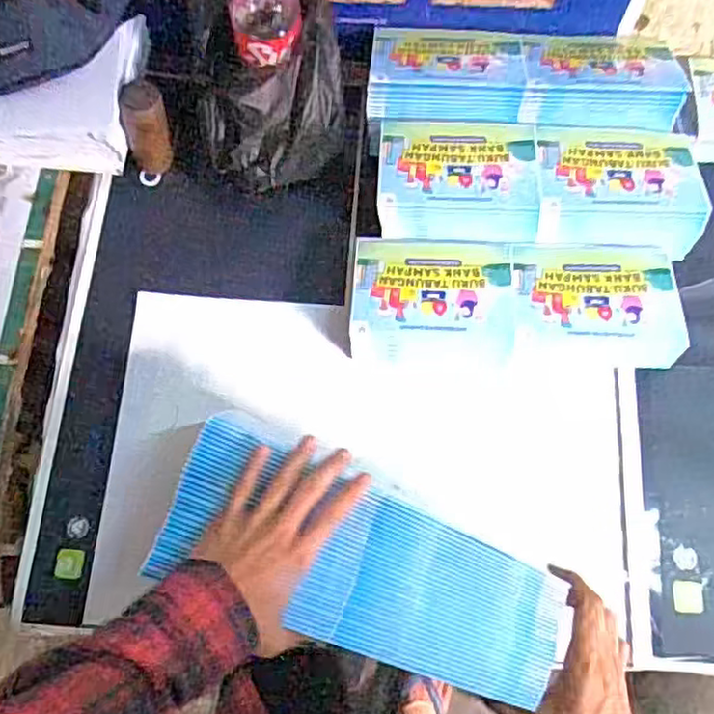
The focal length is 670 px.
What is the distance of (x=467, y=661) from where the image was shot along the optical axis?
0.49 m

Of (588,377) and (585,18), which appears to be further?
(585,18)

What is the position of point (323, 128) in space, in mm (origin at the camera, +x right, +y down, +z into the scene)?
(-33, -227, 667)

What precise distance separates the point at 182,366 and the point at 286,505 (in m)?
0.24

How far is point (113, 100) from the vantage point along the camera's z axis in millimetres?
660

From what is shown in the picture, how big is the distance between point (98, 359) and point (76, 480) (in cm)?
12.4

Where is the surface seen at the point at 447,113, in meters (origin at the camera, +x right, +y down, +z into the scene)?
(0.092, -0.247, 0.681)

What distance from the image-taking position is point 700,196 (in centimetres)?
62.8

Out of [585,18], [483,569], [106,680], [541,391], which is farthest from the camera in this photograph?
[585,18]

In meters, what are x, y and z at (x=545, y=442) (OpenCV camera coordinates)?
(0.173, 0.078, 0.615)

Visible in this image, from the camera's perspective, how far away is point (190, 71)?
25.90 inches

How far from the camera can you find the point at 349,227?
72.5cm

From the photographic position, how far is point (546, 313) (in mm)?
629

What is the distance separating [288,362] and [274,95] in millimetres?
257

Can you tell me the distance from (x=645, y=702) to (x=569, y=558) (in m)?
0.88

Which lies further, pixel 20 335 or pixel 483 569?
pixel 20 335

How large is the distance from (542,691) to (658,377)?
31.9 centimetres

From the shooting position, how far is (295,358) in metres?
0.68

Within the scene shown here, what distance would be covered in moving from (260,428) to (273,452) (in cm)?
2.9

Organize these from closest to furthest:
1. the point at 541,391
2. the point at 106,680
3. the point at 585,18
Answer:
the point at 106,680, the point at 541,391, the point at 585,18

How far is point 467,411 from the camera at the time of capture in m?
0.63

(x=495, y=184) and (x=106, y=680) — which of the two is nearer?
(x=106, y=680)

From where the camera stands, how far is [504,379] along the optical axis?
61.8 centimetres
